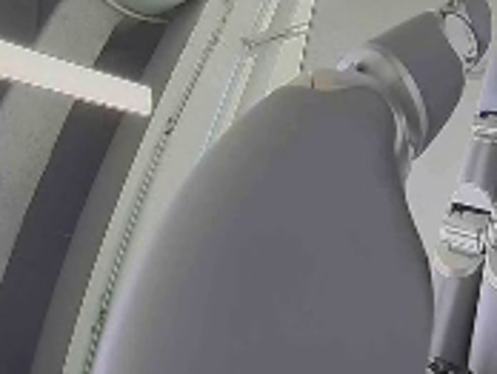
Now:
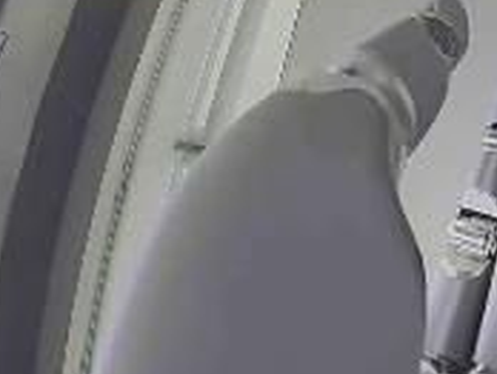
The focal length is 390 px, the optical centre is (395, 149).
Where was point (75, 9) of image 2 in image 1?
[60, 136]
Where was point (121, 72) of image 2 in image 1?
[104, 201]
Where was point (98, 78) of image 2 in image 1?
[81, 205]
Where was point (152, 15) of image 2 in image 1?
[136, 148]
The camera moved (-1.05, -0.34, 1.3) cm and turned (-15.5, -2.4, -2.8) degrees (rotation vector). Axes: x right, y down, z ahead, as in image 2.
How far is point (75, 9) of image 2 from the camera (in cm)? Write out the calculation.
In image 1: (60, 136)
Lens distortion: too large to triangulate
Depth by eye ≈ 120.5 cm
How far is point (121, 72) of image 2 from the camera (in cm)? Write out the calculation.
In image 1: (104, 201)
Lens distortion: too large to triangulate
Depth by eye ≈ 115.9 cm
